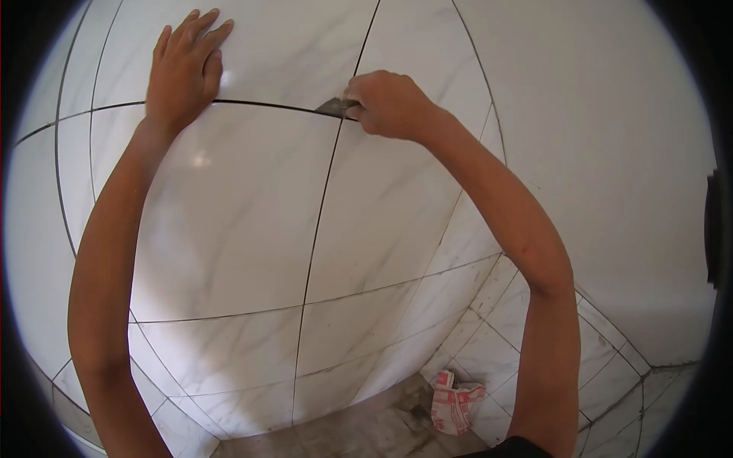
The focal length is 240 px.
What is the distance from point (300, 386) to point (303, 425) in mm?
653

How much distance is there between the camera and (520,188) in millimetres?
219

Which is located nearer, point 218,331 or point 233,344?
point 218,331

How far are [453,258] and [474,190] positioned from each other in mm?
609

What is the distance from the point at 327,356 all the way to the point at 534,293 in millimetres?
667

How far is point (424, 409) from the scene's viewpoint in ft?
4.29

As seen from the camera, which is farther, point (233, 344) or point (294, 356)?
point (294, 356)

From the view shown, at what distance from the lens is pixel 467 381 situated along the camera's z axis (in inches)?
46.00

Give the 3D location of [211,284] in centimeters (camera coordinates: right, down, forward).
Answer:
(-27.0, 9.6, 34.6)

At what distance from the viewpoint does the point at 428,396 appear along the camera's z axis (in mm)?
1442

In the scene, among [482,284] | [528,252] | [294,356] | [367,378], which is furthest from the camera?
[482,284]

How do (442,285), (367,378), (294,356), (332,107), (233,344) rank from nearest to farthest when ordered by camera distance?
(332,107)
(233,344)
(294,356)
(442,285)
(367,378)

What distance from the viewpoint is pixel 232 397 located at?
1.884ft

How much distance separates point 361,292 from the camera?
602 mm

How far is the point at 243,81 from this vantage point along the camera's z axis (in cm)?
23.5

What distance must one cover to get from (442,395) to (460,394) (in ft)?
0.55

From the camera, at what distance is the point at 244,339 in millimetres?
461

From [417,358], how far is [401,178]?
4.305 ft

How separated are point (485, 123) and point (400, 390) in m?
1.76

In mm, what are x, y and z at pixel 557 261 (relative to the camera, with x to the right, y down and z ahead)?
(223, 36, 204)

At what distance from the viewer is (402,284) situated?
69.0cm

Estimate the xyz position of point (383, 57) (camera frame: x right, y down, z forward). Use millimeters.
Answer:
(52, -470, 515)

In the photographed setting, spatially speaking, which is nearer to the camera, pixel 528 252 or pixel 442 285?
pixel 528 252
